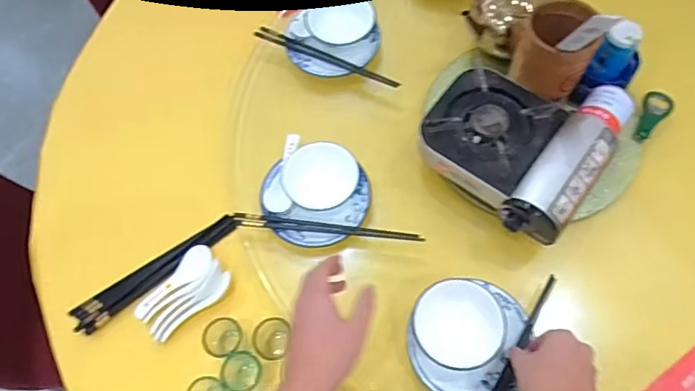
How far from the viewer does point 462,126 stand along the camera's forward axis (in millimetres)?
739

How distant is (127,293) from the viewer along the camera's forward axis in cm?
76.6

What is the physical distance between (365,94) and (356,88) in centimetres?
2.1

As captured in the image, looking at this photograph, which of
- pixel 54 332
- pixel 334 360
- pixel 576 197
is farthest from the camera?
pixel 54 332

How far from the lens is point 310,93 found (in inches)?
35.53

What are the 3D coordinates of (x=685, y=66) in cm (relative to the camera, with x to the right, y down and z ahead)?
(63.7, -24.3, 96.5)

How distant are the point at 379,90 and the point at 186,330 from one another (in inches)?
19.81

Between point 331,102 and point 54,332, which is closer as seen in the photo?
point 54,332

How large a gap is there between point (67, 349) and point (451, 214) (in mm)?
595

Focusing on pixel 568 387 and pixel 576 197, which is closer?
pixel 568 387

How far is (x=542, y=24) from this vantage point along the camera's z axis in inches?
29.52

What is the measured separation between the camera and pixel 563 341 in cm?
55.6

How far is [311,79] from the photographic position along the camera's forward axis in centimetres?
91.1

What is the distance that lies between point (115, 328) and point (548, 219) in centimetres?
62.2

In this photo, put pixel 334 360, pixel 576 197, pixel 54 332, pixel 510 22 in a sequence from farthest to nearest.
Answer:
pixel 510 22
pixel 54 332
pixel 576 197
pixel 334 360

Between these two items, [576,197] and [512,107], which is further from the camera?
[512,107]

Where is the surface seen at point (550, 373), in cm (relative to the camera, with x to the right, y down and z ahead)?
(20.8, 18.2, 52.6)

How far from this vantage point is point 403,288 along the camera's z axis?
0.74 metres

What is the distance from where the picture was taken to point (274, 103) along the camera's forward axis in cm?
89.2

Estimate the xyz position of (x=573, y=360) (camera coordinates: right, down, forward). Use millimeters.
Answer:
(230, 168, 522)

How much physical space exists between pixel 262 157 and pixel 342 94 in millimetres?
181

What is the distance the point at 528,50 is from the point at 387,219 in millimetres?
317

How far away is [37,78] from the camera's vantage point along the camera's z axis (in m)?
2.05
